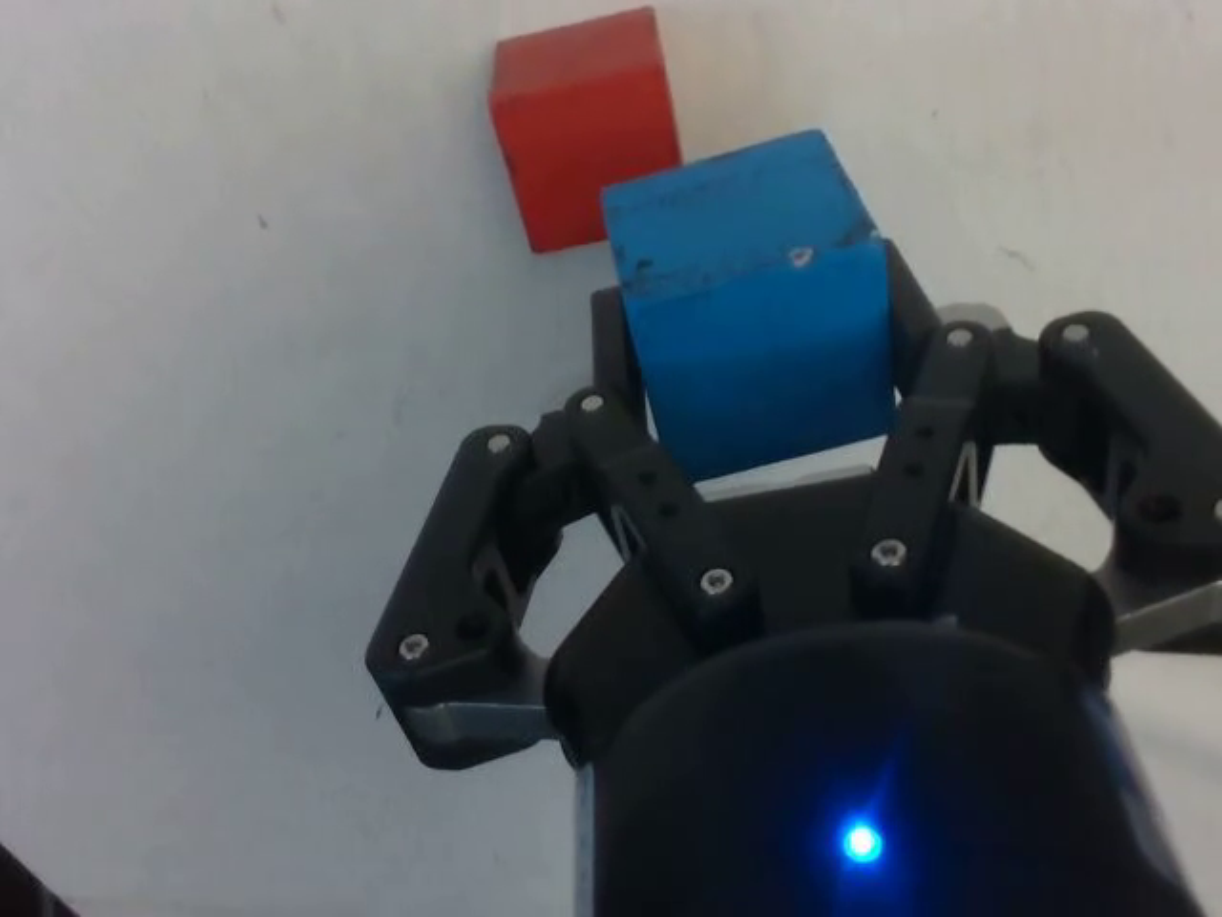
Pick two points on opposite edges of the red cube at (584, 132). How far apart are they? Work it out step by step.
Real size ≈ 4.9 cm
Endpoints: (502, 152), (673, 112)
Apparent size = √((673 - 502)² + (152 - 112)²) = 176 px
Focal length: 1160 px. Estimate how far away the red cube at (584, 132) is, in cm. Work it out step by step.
Depth = focal length · real size / apparent size = 1160 · 4.9 / 176 = 32.3 cm
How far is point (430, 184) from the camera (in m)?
0.385
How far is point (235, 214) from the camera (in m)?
0.391
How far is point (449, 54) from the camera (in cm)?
36.0
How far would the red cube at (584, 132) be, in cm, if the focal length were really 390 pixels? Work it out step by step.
Depth = focal length · real size / apparent size = 390 · 4.9 / 176 = 10.9 cm
